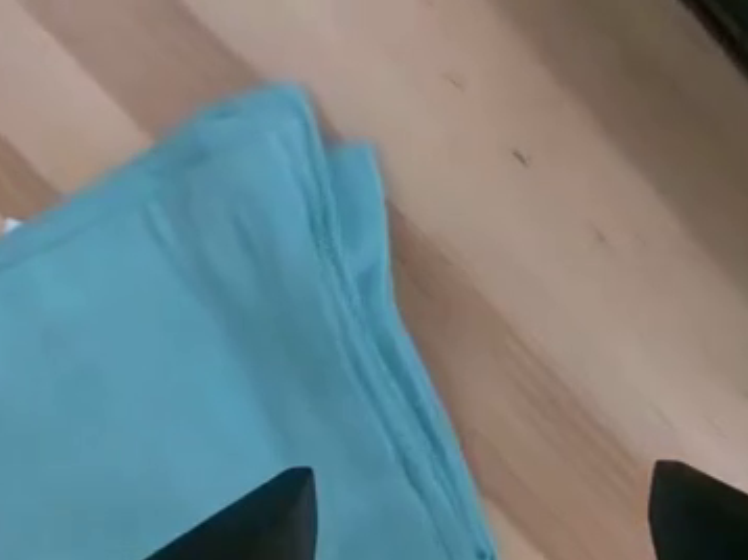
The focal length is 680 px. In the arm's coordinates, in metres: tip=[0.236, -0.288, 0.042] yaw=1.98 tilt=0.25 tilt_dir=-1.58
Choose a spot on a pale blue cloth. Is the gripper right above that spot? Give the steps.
Pale blue cloth: at (157, 354)
Spot straight below the gripper: (514, 402)
Gap right in the image ≈ -0.087 m
Gap up in the image ≈ 0.008 m
Image right, in the arm's axes = (cos(yaw), sin(yaw)) = (cos(1.98), sin(1.98)) = (-0.398, 0.917)
Image up, in the arm's axes = (-sin(yaw), cos(yaw)) = (-0.917, -0.398)
Move = gap right * image right + gap up * image up = -0.087 * (-0.398, 0.917) + 0.008 * (-0.917, -0.398) = (0.027, -0.083) m
Target = tip + move = (0.236, -0.288) + (0.027, -0.083) = (0.263, -0.371) m
Length of the move = sqrt(0.027^2 + (-0.083)^2) = 0.087 m
Lined up (within 0.02 m)? 0.087 >= 0.02, so no
